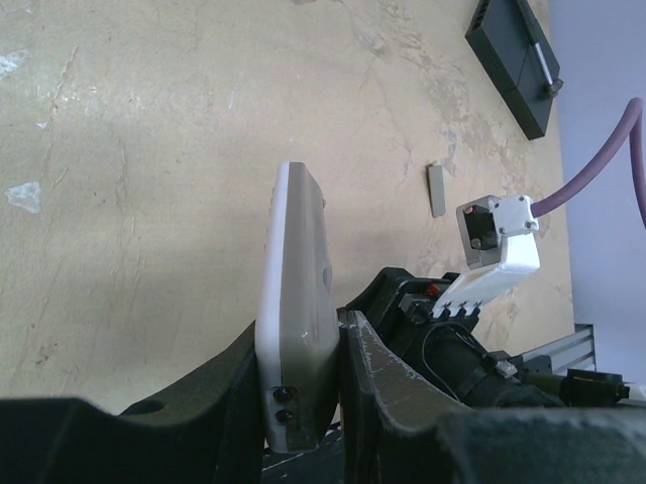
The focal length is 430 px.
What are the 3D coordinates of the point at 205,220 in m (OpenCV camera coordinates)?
(-0.082, -0.015, 0.306)

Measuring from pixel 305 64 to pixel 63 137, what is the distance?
0.20 m

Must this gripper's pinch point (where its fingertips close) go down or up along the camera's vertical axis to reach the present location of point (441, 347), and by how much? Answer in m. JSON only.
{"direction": "down", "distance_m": 0.036}

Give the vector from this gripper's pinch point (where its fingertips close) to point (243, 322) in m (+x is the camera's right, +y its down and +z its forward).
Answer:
(-0.055, 0.033, 0.171)

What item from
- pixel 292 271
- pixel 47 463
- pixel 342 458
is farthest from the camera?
pixel 342 458

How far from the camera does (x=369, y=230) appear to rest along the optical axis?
413 millimetres

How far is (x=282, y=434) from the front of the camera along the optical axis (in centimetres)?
11.3

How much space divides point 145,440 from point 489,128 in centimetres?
61.3

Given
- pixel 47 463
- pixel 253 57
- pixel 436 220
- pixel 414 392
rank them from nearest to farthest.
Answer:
pixel 47 463 < pixel 414 392 < pixel 253 57 < pixel 436 220

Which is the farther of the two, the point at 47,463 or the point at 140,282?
the point at 140,282

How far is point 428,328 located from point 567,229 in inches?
25.79

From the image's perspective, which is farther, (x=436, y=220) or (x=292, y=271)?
(x=436, y=220)

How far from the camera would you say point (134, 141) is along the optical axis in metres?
0.28

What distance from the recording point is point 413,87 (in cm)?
47.5

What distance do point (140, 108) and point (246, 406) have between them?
0.25 metres

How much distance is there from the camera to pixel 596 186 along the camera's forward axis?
74.3 centimetres

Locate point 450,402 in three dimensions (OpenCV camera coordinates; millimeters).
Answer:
(23, 29, 76)

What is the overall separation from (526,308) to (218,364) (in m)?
0.61

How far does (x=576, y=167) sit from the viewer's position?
0.77 m

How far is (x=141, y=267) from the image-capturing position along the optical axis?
0.906 ft

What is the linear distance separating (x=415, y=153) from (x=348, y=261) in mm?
158

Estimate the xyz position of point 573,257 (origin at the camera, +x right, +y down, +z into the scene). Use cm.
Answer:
(45.6, 2.8, 76.9)

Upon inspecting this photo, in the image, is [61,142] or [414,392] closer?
[414,392]

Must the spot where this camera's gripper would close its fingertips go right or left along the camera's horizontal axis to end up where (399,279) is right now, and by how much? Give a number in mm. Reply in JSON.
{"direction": "right", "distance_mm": 46}

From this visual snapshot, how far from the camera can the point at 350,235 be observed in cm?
39.5

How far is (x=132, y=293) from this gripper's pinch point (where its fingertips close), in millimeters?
168

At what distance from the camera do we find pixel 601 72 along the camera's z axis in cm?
73.5
